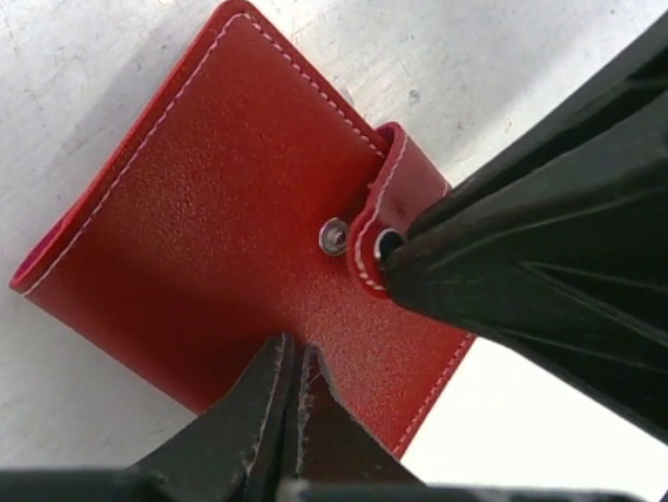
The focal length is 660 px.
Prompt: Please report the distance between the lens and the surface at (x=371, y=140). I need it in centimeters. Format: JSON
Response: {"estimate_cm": 15.2}

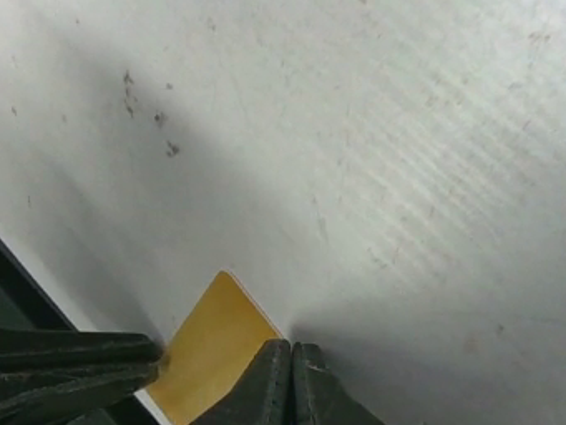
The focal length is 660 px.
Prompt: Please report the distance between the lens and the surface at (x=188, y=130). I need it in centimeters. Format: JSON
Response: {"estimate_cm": 14.5}

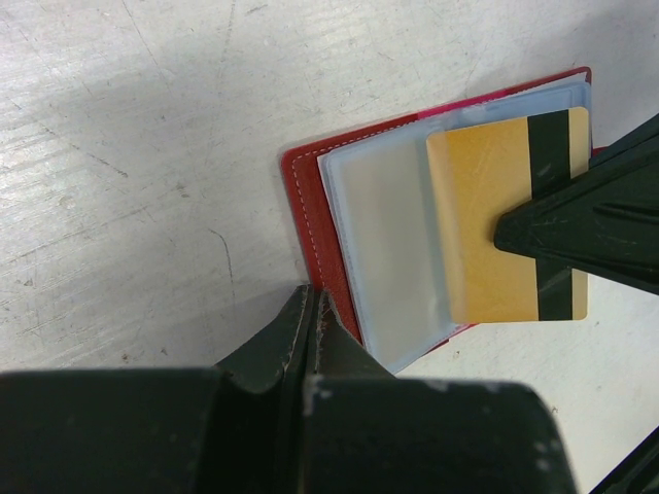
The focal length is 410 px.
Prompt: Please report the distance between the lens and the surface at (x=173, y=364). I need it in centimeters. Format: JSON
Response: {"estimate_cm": 13.6}

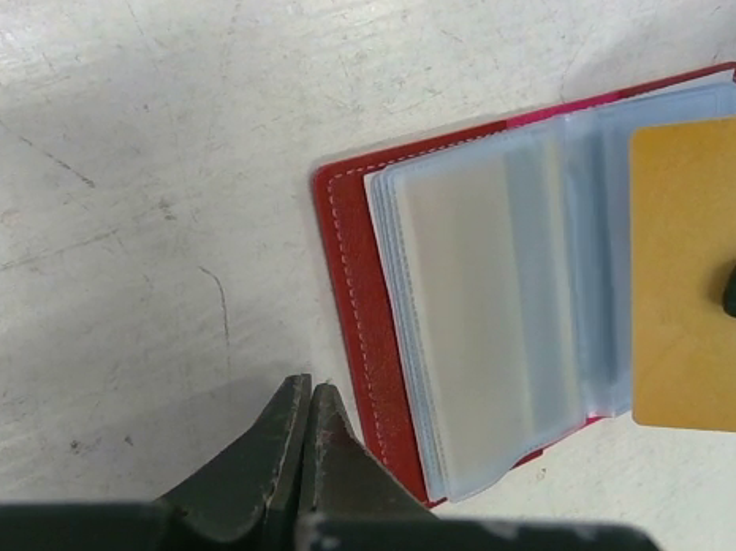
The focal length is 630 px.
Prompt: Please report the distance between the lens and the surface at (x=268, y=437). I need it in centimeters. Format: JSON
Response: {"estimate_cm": 10.2}

